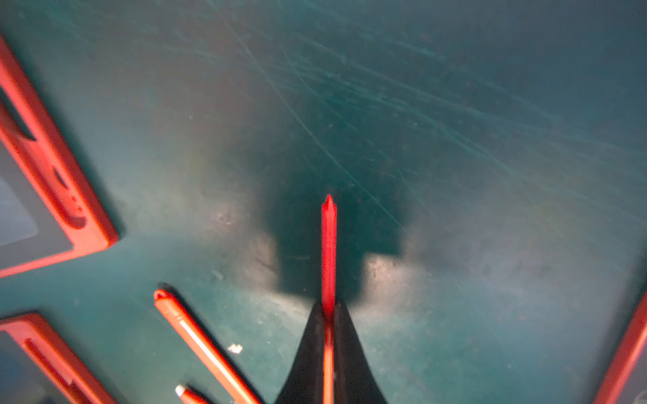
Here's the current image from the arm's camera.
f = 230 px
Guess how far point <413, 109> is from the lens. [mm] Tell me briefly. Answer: That's 70 mm.
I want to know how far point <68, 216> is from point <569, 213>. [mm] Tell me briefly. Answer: I'd say 182 mm.
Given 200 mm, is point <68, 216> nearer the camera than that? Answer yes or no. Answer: Yes
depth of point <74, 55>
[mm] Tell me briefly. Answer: 70 mm or so.
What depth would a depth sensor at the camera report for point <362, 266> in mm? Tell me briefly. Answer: Looks like 88 mm.
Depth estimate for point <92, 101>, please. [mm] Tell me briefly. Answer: I'd say 74 mm.
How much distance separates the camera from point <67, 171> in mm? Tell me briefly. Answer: About 79 mm from the camera.
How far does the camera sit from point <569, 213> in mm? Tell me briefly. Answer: Point <569, 213> sits about 78 mm away.
